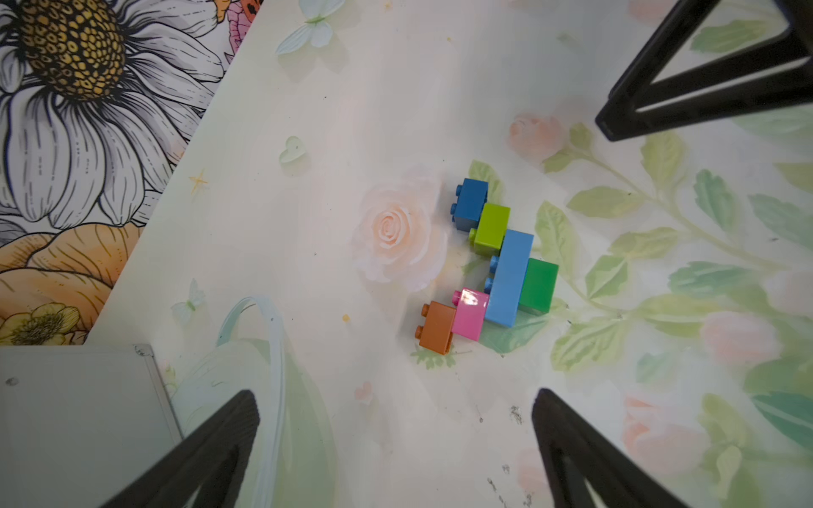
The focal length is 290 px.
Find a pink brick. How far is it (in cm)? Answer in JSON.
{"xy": [470, 300], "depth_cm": 20.7}
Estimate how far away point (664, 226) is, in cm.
21.2
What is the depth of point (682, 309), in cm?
19.7
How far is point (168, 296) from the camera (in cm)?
33.0
